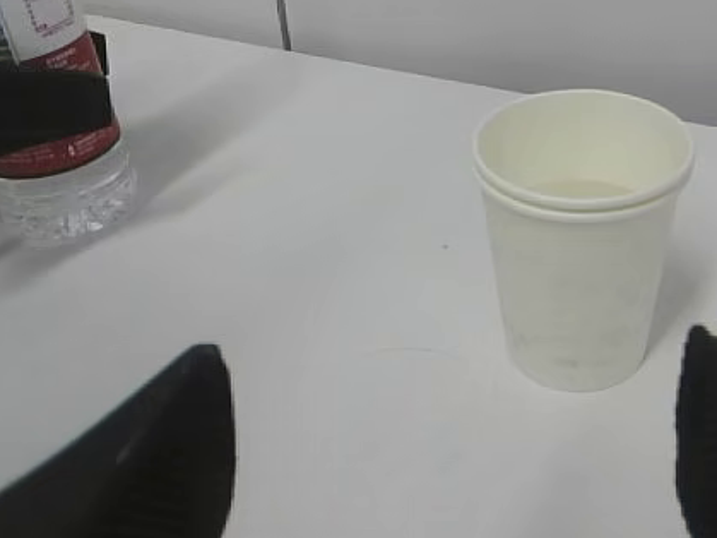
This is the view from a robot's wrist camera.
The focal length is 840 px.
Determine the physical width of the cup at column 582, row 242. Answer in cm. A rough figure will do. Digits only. 6
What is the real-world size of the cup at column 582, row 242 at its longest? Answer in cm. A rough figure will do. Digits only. 10
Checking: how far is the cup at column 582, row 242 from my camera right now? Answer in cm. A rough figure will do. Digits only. 25
